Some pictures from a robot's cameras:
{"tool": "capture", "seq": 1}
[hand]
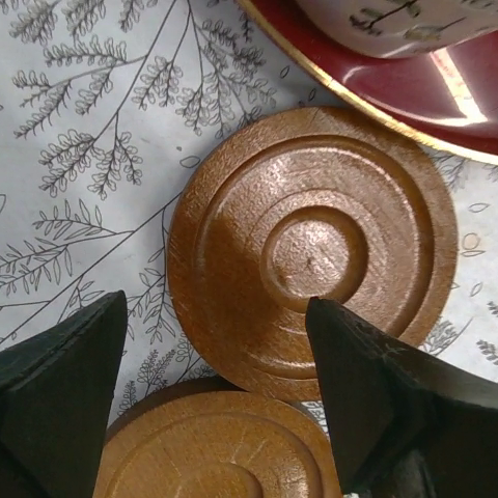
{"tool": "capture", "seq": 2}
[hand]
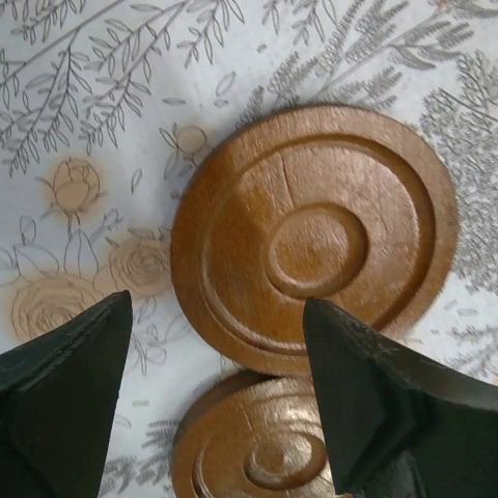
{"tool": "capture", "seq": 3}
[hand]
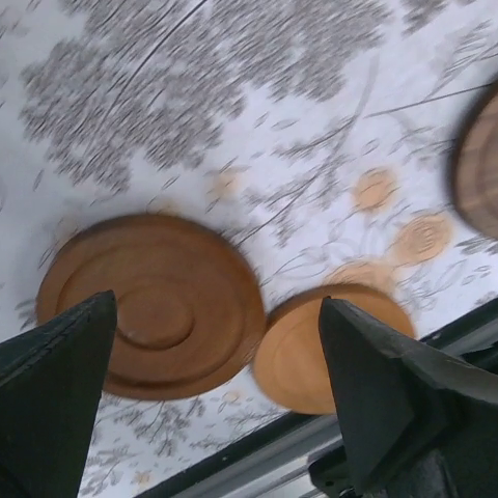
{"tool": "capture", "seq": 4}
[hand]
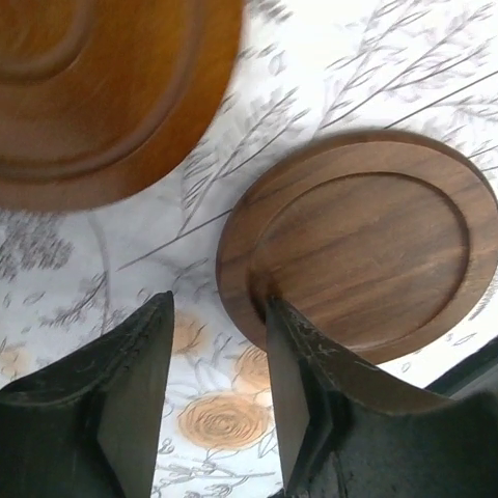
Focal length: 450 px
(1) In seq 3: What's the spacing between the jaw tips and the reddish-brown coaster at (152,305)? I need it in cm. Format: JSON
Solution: {"answer_cm": 7.4}
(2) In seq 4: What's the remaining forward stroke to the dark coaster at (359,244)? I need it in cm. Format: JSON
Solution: {"answer_cm": 1.0}
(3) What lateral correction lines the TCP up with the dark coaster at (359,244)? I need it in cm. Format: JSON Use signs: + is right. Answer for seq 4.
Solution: {"right_cm": 4.4}
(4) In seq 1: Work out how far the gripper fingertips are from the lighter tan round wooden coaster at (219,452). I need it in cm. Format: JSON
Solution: {"answer_cm": 6.6}
